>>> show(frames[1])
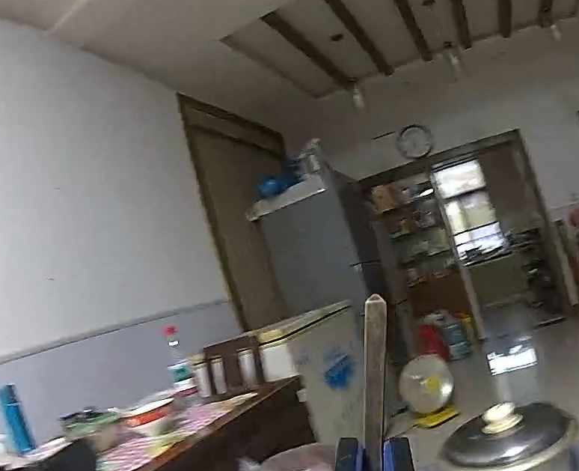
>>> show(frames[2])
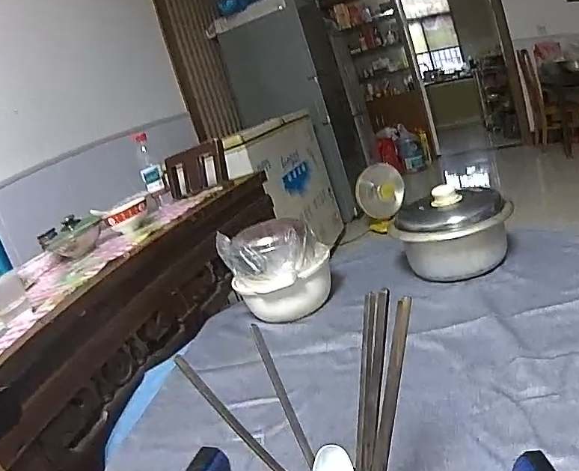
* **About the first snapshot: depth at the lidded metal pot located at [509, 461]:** 0.49 meters
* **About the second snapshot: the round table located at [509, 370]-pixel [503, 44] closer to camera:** the round table located at [509, 370]
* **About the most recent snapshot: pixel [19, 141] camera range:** 1.66 meters
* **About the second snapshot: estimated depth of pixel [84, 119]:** 2.03 meters
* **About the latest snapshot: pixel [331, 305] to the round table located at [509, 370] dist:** 0.37 meters
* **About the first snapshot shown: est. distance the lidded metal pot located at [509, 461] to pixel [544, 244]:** 4.42 meters
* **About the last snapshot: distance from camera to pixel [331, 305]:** 0.79 meters
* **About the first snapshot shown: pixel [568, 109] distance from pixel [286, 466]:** 4.78 meters
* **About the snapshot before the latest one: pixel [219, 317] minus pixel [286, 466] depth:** 2.08 meters
